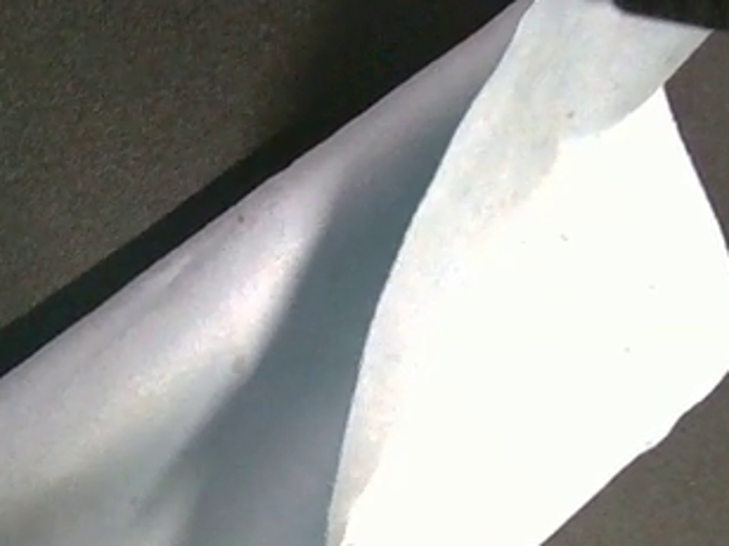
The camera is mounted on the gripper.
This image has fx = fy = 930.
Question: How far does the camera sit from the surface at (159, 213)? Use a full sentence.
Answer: The camera is separated from the surface at (159, 213) by 11.1 cm.

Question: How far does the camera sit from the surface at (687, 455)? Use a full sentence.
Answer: The camera is separated from the surface at (687, 455) by 15.8 cm.

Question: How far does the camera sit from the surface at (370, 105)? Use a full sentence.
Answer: The camera is separated from the surface at (370, 105) by 12.7 cm.

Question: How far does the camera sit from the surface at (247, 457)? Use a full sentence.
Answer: The camera is separated from the surface at (247, 457) by 11.4 cm.

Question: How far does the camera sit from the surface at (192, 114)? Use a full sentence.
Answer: The camera is separated from the surface at (192, 114) by 11.3 cm.

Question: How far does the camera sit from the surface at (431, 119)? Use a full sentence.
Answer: The camera is separated from the surface at (431, 119) by 12.7 cm.

